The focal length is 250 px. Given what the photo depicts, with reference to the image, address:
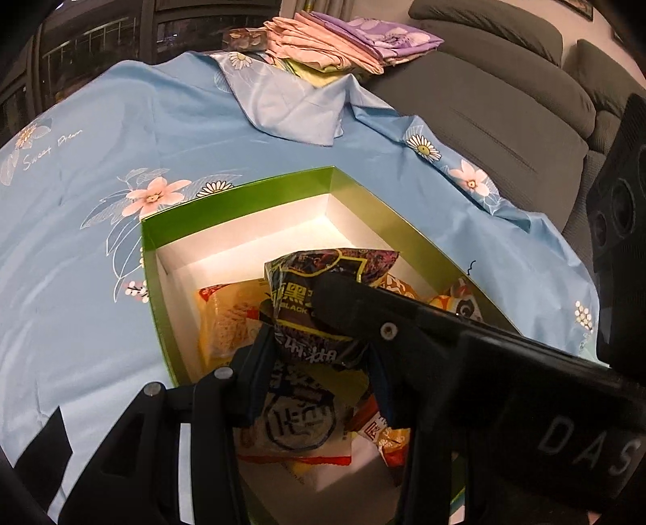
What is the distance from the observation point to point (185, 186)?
0.303 metres

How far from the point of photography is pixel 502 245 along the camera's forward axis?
346mm

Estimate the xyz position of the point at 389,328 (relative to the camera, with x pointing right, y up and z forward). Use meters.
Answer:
(0.021, -0.020, 0.073)

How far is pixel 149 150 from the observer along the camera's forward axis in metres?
0.356

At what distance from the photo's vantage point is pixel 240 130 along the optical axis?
453 mm

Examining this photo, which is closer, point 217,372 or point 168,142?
point 217,372

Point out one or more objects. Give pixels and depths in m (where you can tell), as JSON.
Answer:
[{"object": "open green cardboard box", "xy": [238, 199], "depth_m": 0.208}, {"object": "blue floral cloth", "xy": [120, 161]}]

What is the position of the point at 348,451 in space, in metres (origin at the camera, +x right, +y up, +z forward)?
(0.015, -0.113, 0.118)

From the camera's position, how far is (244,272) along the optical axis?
22.5cm

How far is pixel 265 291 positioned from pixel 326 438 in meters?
0.099

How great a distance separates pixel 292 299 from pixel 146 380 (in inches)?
6.17

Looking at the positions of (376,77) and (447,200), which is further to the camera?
(376,77)

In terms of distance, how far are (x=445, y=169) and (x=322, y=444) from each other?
47.9 cm

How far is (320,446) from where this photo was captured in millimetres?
114

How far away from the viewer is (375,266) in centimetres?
9.9

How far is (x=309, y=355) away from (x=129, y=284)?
0.712 ft

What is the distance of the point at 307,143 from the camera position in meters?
0.455

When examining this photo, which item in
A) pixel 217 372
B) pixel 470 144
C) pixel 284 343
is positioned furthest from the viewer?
pixel 470 144
